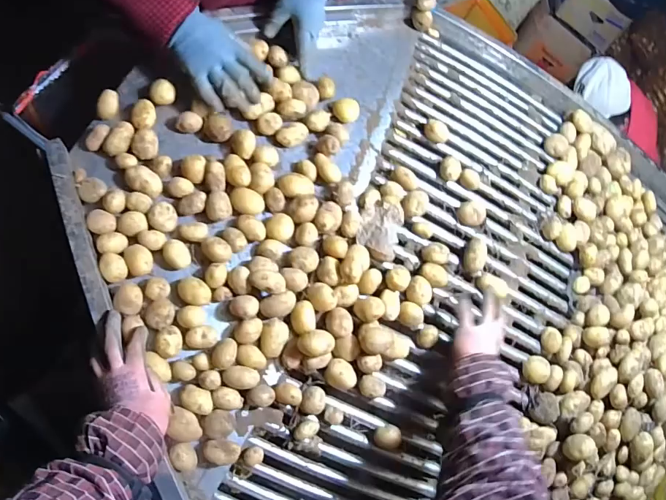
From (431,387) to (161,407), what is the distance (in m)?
0.40

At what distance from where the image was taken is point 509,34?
1.24 meters

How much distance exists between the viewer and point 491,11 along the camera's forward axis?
1251 millimetres

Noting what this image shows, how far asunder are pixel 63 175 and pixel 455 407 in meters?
0.60

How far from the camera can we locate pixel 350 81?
776 millimetres

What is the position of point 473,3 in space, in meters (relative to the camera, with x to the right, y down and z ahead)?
(0.507, -0.757, 1.262)

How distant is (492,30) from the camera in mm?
1248

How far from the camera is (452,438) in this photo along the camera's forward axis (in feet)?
1.61

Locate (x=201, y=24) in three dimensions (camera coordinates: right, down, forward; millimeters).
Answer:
(-185, -339, 595)

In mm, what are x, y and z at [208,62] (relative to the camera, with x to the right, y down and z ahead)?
(-175, -277, 603)

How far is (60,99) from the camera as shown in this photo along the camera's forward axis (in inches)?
28.12

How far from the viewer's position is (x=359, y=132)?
2.401ft

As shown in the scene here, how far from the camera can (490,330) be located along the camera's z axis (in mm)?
628

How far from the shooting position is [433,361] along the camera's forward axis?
0.68m

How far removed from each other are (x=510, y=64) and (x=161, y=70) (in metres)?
0.71
